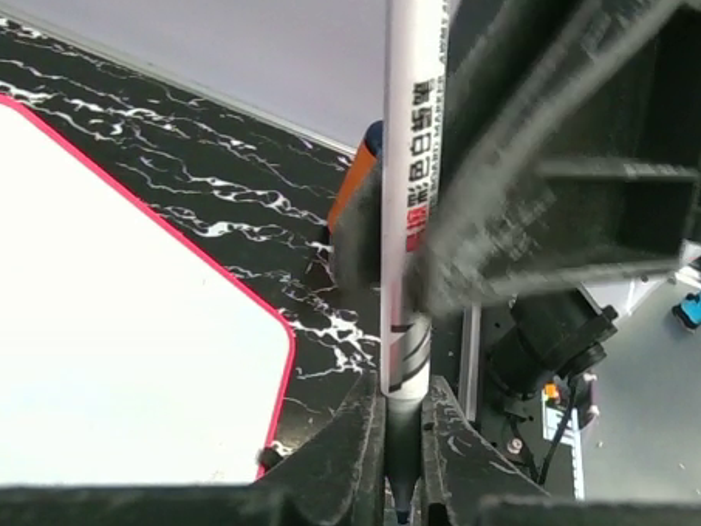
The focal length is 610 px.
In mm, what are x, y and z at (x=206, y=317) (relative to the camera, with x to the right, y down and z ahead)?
(-102, 40, 443)

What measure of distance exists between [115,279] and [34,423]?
102 millimetres

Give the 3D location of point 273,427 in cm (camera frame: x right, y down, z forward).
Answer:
(-5.9, 12.6, 45.9)

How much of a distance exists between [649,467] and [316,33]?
1.971ft

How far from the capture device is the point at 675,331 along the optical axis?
73.5 centimetres

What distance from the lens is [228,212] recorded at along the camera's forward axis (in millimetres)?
622

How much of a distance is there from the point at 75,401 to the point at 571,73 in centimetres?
32.5

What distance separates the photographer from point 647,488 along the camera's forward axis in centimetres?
57.1

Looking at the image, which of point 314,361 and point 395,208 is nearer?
point 395,208

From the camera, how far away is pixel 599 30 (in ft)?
0.381

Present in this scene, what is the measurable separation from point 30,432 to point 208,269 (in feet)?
0.567

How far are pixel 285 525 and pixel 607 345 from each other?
0.713 m

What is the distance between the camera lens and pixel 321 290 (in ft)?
1.965

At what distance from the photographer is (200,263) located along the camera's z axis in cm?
45.8

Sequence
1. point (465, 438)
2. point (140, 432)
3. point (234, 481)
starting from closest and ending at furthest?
1. point (465, 438)
2. point (140, 432)
3. point (234, 481)

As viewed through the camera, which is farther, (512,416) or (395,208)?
(512,416)

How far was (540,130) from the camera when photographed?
11.2 centimetres

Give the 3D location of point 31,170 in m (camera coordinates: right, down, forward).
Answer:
(-0.186, -0.053, 0.376)

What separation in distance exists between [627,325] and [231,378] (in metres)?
0.506

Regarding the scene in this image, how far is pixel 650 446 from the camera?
0.606 meters

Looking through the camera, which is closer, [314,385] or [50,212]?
[50,212]

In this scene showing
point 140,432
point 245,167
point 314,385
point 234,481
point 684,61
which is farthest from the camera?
point 245,167

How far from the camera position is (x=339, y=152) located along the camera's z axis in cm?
73.5
